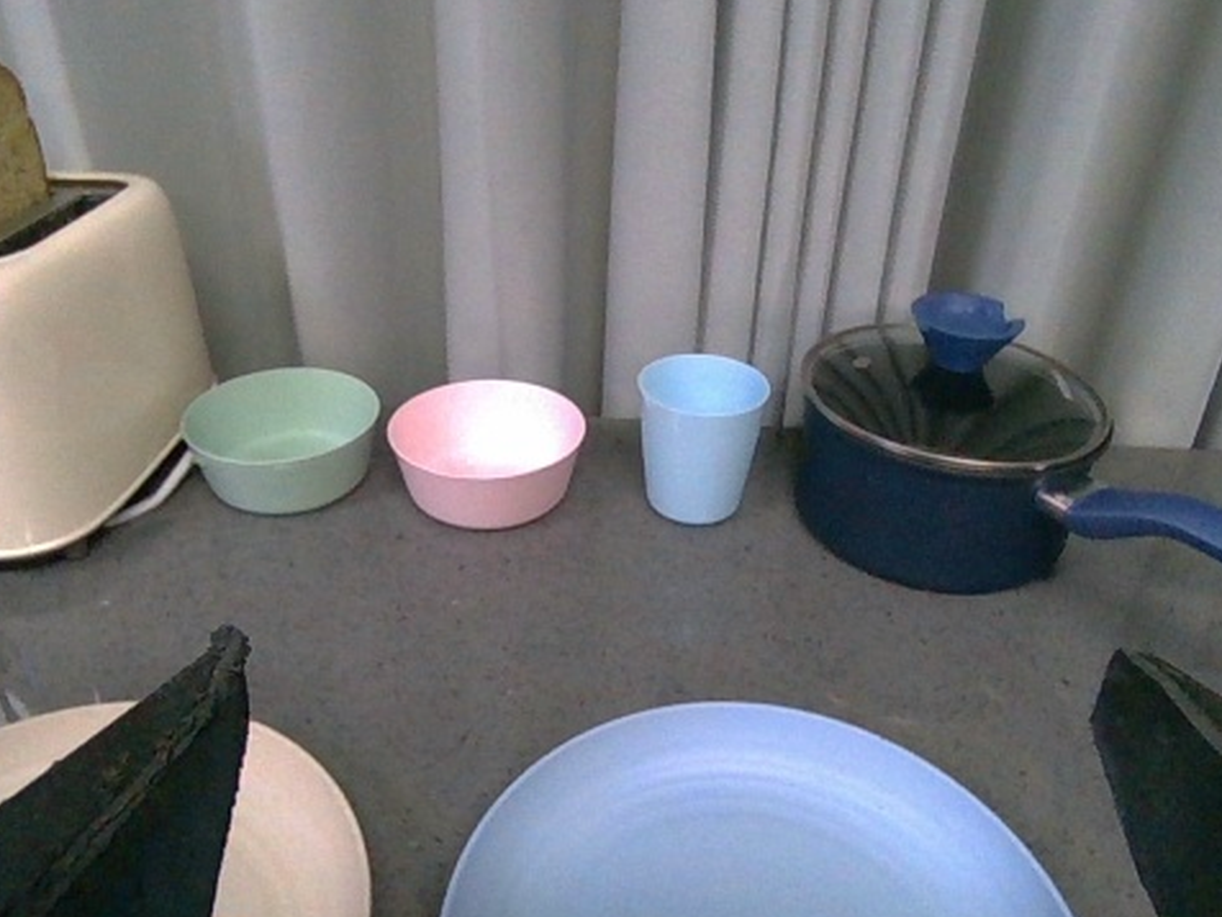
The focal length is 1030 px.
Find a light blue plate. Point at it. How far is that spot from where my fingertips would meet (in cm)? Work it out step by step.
Where the fingertips would meet: at (661, 679), depth ~ 10.0 cm
Light blue plate: at (758, 890), depth ~ 38.8 cm
Ahead = object depth - fingertip depth = 38.8 - 10.0 = 28.8 cm
Right of the fingertips ~ 6.0 cm
Down from the fingertips ~ 14.6 cm
Total distance = sqrt(ahead**2 + right**2 + down**2) = sqrt(28.8**2 + 6.0**2 + 14.6**2) = 32.8 cm
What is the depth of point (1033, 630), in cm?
52.8
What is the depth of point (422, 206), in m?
0.668
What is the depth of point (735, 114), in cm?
58.9
